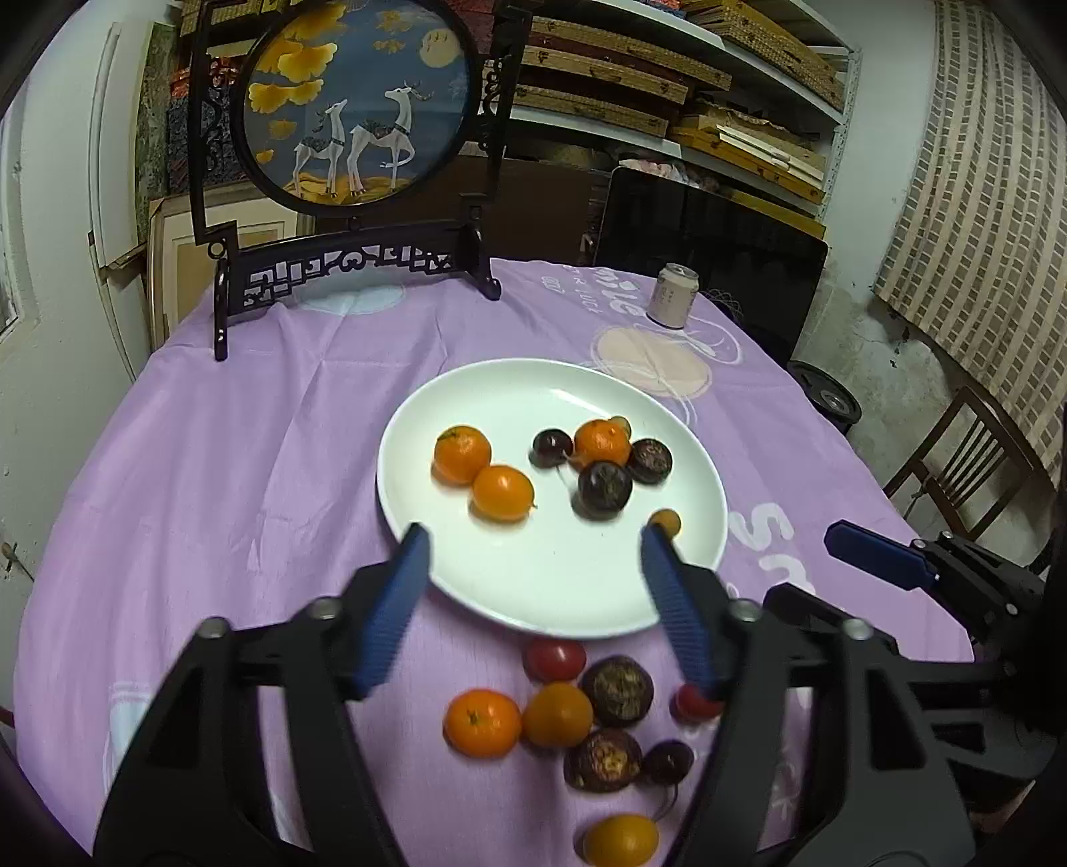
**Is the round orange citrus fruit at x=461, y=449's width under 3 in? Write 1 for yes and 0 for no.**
1

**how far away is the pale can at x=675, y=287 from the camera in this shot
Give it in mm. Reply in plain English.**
The pale can at x=675, y=287 sits 556 mm from the camera.

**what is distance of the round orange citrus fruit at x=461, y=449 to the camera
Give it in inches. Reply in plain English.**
Looking through the camera, the round orange citrus fruit at x=461, y=449 is about 10.7 in away.

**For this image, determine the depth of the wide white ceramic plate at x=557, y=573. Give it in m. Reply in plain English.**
Along the camera's viewing axis, the wide white ceramic plate at x=557, y=573 is 0.250 m out.

